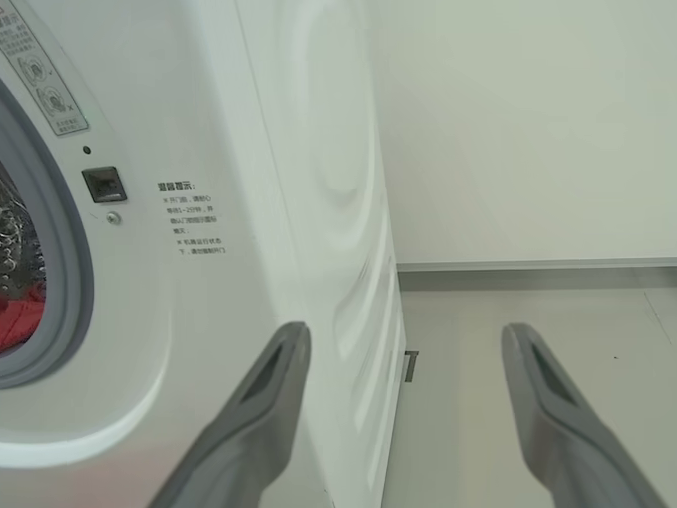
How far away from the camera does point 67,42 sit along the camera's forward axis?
278 millimetres

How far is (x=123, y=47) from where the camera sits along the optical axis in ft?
0.892

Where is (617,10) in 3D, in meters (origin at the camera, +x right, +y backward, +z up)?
(0.432, -0.786, 0.378)

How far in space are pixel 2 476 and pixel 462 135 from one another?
832 mm

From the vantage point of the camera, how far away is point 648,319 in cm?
87.0

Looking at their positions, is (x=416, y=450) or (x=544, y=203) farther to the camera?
(x=544, y=203)

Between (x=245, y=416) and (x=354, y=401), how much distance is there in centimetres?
43.4

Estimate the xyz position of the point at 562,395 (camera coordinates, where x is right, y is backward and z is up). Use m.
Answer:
(0.041, -0.085, -0.026)

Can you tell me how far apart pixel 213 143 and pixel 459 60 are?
0.702 meters

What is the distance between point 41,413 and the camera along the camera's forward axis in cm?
44.9

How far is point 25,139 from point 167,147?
4.07 inches

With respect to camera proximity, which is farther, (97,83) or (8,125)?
(8,125)

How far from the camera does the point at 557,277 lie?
1.062 meters

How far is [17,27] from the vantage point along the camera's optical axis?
0.300 metres

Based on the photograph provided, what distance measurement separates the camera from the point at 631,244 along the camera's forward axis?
36.40 inches

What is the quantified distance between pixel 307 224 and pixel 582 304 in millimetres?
767

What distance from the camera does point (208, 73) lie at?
0.270 meters

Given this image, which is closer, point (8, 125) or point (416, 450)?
point (8, 125)

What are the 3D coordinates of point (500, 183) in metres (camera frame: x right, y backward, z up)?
(0.303, -0.941, 0.133)

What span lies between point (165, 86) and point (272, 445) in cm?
23.7

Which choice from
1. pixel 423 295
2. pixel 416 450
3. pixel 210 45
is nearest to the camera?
pixel 210 45

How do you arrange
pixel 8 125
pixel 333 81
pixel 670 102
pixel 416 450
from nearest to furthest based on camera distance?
pixel 8 125, pixel 333 81, pixel 416 450, pixel 670 102

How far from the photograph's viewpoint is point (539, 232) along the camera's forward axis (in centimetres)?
95.9
